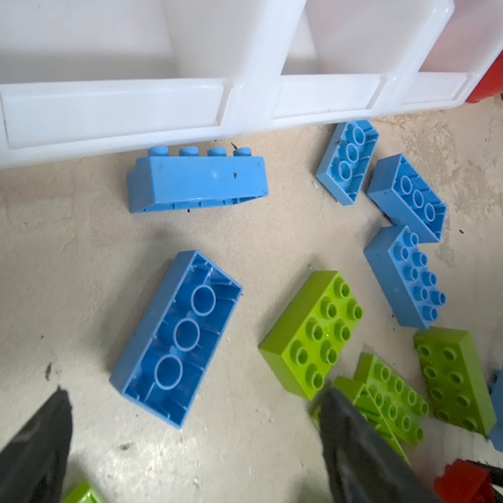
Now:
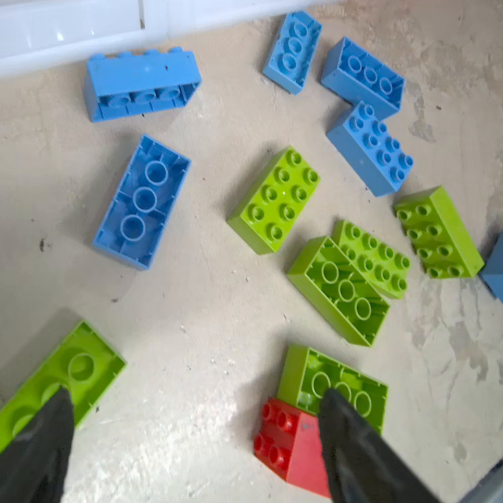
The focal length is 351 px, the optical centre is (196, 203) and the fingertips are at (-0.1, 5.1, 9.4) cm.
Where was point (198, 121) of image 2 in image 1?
[244, 223]
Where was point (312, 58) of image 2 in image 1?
[365, 169]
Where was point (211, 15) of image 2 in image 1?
[288, 118]
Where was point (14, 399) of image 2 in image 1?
out of view
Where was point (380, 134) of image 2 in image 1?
[420, 265]
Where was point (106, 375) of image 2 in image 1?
out of view
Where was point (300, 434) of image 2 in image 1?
out of view
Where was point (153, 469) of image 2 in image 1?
out of view
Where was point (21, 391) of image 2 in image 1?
out of view
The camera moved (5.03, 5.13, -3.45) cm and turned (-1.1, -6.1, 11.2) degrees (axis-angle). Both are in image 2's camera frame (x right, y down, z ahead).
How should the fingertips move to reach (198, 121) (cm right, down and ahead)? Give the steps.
Same point in image 1: (244, 223)
Lens distortion: small
Corrected for the turn = (244, 223) rotated by (1.1, 6.1, -11.2) degrees = (285, 203)
Parallax in x = 285 - 198 = 87 px
Pixels from centre = 285 - 196 = 89 px
Depth = (focal length * move right - pixels from centre * move ahead) / parallax = (351 * 5.03 - 89 * (-3.45)) / 87 = (1765.53 - (-307.05)) / 87 = 2072.58 / 87 = 23.8 cm
Right of the camera ≈ 0.1 cm
Down from the camera ≈ -5.3 cm
Offset = (right, down, depth) - fingertips = (0.1, -5.3, 23.8) - (-0.1, 5.1, 9.4) = (0.2, -10.4, 14.4) cm
Would closing now pinch that exact spot? no
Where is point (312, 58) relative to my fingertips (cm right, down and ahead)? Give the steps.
Same point in image 1: (365, 169)
Lens distortion: small
Corrected for the turn = (365, 169) rotated by (1.1, 6.1, -11.2) degrees = (403, 122)
Parallax in x = 403 - 312 = 91 px
Pixels from centre = 403 - 196 = 207 px
Depth = (focal length * move right - pixels from centre * move ahead) / parallax = (351 * 5.03 - 207 * (-3.45)) / 91 = (1765.53 - (-714.15)) / 91 = 2479.68 / 91 = 27.2 cm
Right of the camera ≈ 9.1 cm
Down from the camera ≈ -10.6 cm
Offset = (right, down, depth) - fingertips = (9.1, -10.6, 27.2) - (-0.1, 5.1, 9.4) = (9.2, -15.7, 17.8) cm
Would closing now pinch that exact spot? no
